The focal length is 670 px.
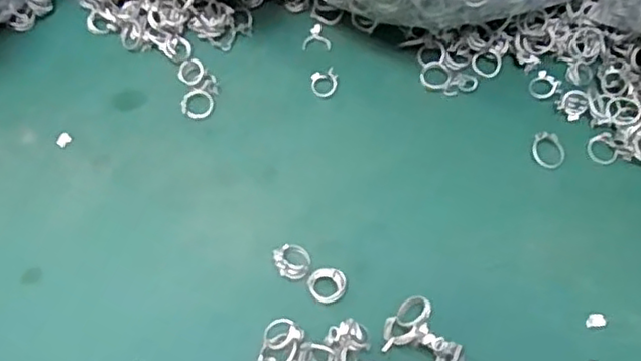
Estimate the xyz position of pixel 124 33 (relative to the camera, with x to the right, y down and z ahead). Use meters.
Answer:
(-0.139, -0.104, 0.474)

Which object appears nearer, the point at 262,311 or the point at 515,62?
the point at 262,311

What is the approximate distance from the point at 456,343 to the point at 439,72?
0.645 ft

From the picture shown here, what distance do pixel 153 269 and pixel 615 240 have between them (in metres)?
0.29

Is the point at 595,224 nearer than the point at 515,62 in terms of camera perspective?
Yes

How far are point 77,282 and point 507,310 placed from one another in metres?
0.26

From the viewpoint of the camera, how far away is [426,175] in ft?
1.44

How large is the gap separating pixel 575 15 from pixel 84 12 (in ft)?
1.15

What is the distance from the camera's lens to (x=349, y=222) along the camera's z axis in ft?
1.38

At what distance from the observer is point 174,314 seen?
0.39 meters

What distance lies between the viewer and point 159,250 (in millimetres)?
406

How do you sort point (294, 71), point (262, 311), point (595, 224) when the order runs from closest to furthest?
point (262, 311), point (595, 224), point (294, 71)

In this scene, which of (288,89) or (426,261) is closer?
(426,261)

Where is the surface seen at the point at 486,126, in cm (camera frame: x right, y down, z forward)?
(11.3, -3.7, 45.7)

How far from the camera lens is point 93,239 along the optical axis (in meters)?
0.41

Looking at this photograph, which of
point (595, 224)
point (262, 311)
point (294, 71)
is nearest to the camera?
point (262, 311)

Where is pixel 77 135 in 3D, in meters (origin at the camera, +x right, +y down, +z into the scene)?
(-0.160, -0.029, 0.439)

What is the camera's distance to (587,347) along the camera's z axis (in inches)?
15.24

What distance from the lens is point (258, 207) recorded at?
0.42 metres

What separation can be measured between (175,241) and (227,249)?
0.03 m

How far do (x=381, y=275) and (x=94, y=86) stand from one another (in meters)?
0.23

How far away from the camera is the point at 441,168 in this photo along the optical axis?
1.452 feet

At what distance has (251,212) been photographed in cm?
41.7
